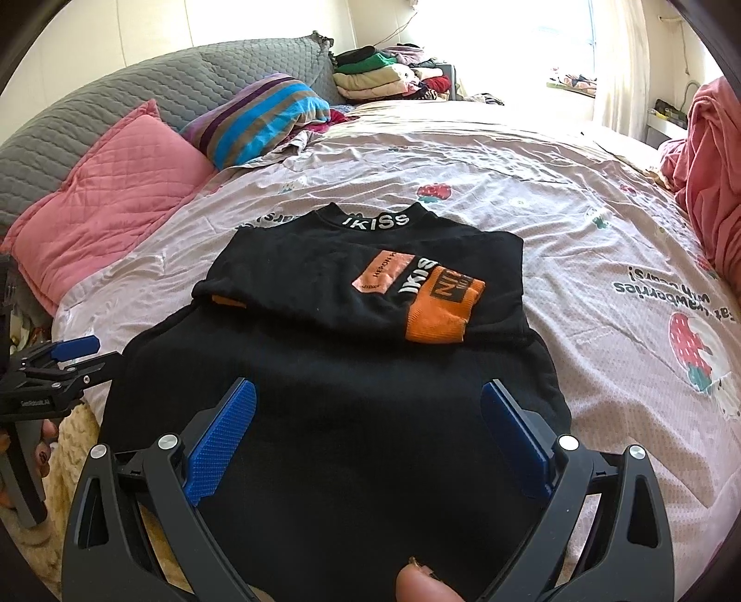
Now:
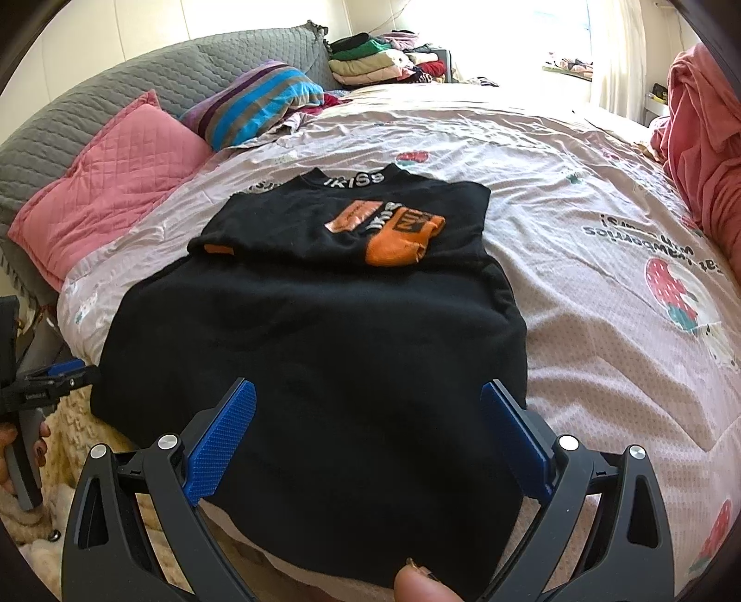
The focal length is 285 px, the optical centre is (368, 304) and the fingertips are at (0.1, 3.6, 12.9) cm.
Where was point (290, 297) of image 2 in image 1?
[326, 385]
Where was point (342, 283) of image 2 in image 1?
[381, 364]
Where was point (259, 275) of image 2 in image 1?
[281, 343]
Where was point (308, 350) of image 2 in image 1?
[353, 451]
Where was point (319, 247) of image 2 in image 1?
[350, 316]
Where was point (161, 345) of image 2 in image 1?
[175, 421]
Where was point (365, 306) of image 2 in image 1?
[413, 400]
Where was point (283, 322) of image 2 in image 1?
[322, 417]
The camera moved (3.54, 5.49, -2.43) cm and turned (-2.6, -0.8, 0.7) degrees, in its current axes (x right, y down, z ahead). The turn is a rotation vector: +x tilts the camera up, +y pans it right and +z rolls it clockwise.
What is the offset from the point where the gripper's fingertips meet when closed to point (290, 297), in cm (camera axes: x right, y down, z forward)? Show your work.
Same point in image 1: (326, 385)
Lens distortion: small
Corrected for the turn = (326, 385) rotated by (2.6, 0.8, -0.7) degrees = (331, 372)
Shift in y = 372 - 297 = 75 px
Pixels from centre = 372 - 304 = 68 px
Depth = (focal length · move down - pixels from centre · move ahead) / shift = (285 · 5.49 - 68 · (-2.43)) / 75 = (1564.65 - (-165.24)) / 75 = 1729.89 / 75 = 23.1 cm
Right of the camera = (x - centre x) · depth / focal length = (290 - 368) · 23.1 / 285 = -6.3 cm
Down from the camera = (y - centre y) · depth / focal length = (297 - 304) · 23.1 / 285 = -0.6 cm
Offset = (right, down, depth) - fingertips = (-6.3, -0.6, 23.1) - (0.1, 3.6, 12.9) = (-6.4, -4.2, 10.2) cm
If I closed now, would that point be between the fingertips? no
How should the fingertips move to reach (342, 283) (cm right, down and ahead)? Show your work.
Same point in image 1: (381, 364)
Lens distortion: small
Corrected for the turn = (381, 364) rotated by (2.6, 0.8, -0.7) degrees = (386, 350)
Shift in y = 350 - 283 = 67 px
Pixels from centre = 350 - 304 = 46 px
Depth = (focal length · move down - pixels from centre · move ahead) / shift = (285 · 5.49 - 46 · (-2.43)) / 67 = (1564.65 - (-111.78)) / 67 = 1676.43 / 67 = 25.0 cm
Right of the camera = (x - centre x) · depth / focal length = (342 - 368) · 25.0 / 285 = -2.3 cm
Down from the camera = (y - centre y) · depth / focal length = (283 - 304) · 25.0 / 285 = -1.8 cm
Offset = (right, down, depth) - fingertips = (-2.3, -1.8, 25.0) - (0.1, 3.6, 12.9) = (-2.4, -5.4, 12.1) cm
If I closed now, would that point be between the fingertips? no
